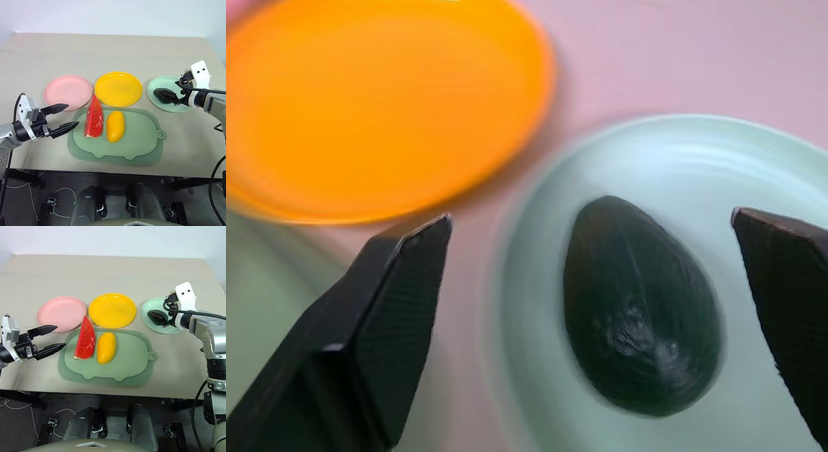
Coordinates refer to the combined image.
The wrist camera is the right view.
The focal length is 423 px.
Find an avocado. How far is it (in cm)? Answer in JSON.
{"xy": [641, 310], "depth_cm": 13.2}
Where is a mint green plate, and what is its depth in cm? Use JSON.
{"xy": [770, 197], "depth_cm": 20.3}
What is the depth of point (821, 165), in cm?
20.2
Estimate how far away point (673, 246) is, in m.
0.157
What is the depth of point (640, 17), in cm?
30.3
